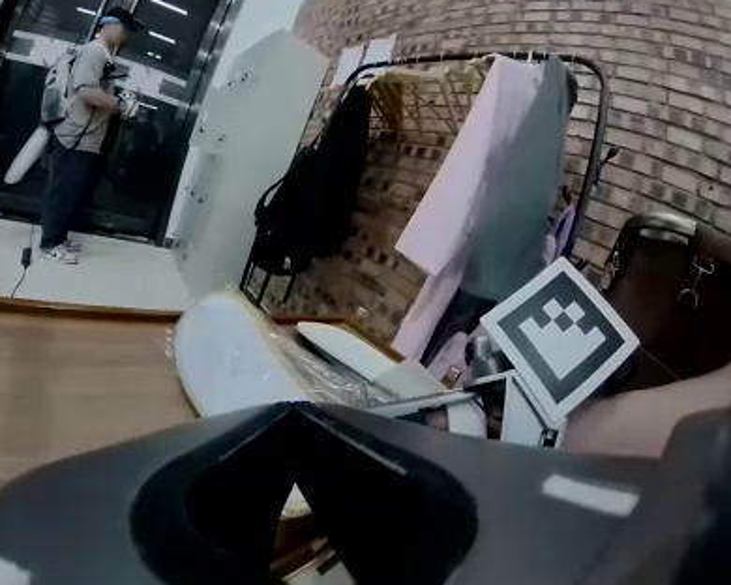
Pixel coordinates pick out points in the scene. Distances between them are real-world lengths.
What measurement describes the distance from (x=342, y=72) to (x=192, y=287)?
175.1 cm

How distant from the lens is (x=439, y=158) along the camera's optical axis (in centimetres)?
110.7

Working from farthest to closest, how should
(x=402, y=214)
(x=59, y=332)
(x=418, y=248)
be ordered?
(x=402, y=214)
(x=418, y=248)
(x=59, y=332)

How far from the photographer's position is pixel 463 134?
1.801ft

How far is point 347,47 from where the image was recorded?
4.881 ft

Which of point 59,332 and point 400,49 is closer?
point 59,332

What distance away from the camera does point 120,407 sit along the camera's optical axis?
18.4cm

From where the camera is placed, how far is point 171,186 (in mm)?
2009

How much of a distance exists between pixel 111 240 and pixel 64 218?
717mm

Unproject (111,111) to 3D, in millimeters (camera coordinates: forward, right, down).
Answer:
(992, -1386, -1049)

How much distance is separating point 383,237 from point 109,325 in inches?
44.08

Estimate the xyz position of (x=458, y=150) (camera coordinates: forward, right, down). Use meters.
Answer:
(0.553, 0.201, -0.284)

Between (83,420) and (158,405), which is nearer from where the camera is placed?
(83,420)

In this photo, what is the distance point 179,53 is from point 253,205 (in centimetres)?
172.1

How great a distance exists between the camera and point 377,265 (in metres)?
1.269

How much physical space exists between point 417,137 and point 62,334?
1347mm

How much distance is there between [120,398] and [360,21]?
2253 mm

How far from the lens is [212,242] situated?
160.9 cm

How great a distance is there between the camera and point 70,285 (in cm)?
104.1

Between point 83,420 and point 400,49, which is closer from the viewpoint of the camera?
point 83,420

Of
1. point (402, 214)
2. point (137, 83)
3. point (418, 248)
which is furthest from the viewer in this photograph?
point (137, 83)

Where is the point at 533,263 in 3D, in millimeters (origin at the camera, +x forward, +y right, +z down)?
(483, 293, -46)

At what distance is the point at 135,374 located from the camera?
224 millimetres
